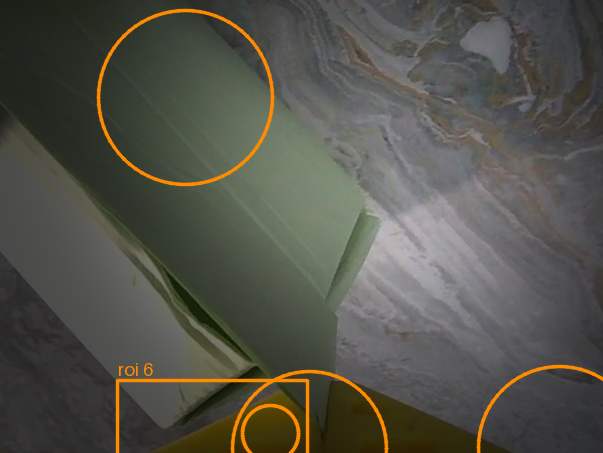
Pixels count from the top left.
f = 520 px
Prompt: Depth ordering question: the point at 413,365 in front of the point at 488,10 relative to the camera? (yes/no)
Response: no

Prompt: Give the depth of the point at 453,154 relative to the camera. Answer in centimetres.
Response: 21.2

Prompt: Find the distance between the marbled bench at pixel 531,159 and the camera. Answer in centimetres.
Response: 21.0

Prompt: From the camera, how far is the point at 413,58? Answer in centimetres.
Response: 20.5

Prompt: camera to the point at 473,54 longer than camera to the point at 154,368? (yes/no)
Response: yes

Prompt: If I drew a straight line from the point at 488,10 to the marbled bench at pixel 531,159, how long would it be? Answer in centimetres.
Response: 6.2

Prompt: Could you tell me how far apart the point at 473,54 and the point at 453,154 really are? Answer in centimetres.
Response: 4.0

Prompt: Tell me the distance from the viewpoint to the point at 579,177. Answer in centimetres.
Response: 21.0

